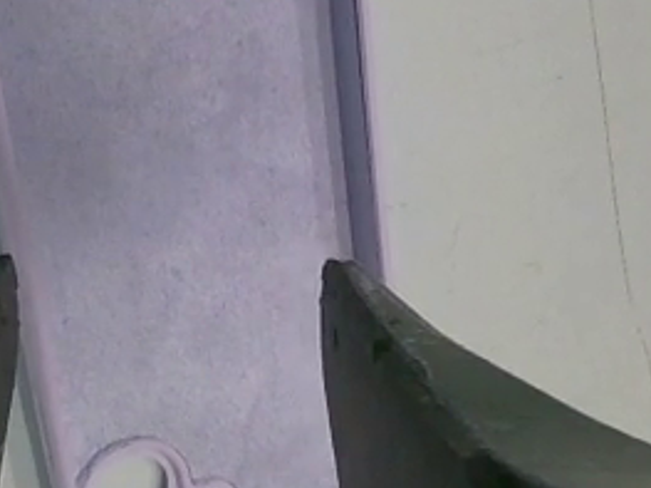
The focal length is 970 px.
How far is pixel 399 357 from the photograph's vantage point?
4.25 inches

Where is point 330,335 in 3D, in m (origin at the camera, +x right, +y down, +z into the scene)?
(0.000, 0.013, 0.144)

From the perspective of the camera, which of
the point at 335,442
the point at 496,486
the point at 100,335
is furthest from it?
the point at 100,335

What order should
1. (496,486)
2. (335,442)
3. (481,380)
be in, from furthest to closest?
1. (335,442)
2. (481,380)
3. (496,486)

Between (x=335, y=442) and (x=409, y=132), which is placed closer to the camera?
(x=335, y=442)

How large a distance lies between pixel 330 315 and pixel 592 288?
11.9cm

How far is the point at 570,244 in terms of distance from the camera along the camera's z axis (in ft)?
0.781

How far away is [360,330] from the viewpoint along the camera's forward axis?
124 mm

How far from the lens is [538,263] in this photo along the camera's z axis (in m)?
0.234

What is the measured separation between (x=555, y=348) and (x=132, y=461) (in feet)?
0.358

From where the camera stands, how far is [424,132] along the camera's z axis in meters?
0.206

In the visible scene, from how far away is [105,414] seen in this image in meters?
0.183

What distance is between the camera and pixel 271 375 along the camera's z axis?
20.0 cm

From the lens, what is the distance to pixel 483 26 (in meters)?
0.207

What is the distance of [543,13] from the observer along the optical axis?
0.703 feet

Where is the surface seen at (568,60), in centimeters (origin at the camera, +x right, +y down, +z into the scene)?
(5.3, -4.1, 22.2)

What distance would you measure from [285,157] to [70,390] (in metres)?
0.060

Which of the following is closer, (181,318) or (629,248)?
(181,318)

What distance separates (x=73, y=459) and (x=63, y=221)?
4.7 centimetres

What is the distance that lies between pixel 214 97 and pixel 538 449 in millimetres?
108

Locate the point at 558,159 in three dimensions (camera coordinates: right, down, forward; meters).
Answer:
(0.052, -0.019, 0.228)

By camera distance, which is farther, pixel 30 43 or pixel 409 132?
pixel 409 132

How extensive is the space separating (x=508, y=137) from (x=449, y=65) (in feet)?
0.079
